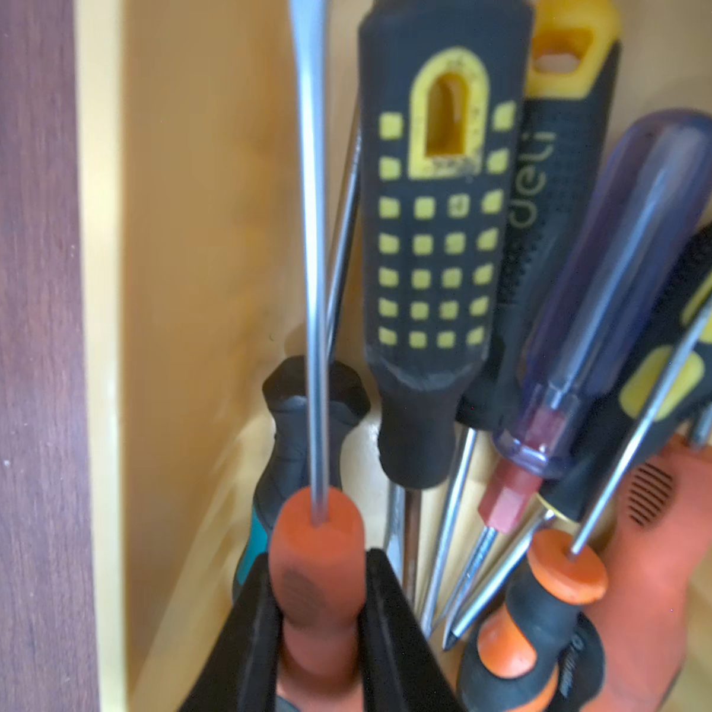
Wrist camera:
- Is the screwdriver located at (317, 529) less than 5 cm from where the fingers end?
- Yes.
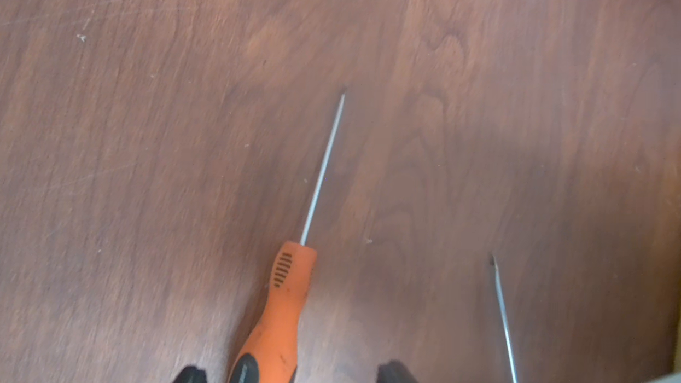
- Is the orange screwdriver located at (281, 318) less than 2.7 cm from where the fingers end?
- No.
